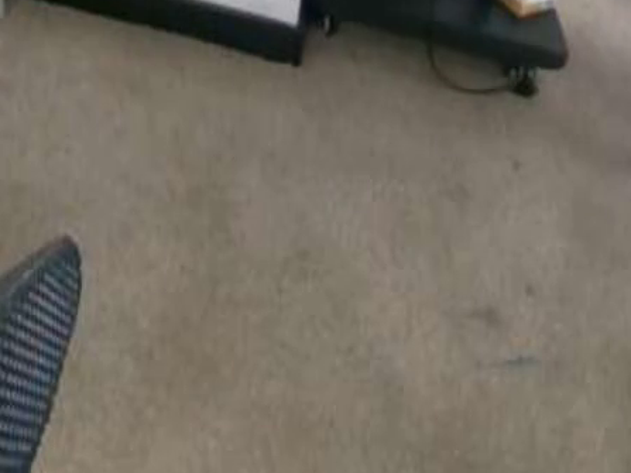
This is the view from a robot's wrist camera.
The range from the camera to the spot at pixel (397, 427) is 27.0 inches.
The range from the camera to the spot at pixel (264, 201) is 32.8 inches.
The range from the camera to the spot at pixel (472, 105) is 41.5 inches.
The range from the camera to the spot at pixel (322, 280) is 30.7 inches.
The range from the camera to the spot at pixel (236, 445) is 25.1 inches.
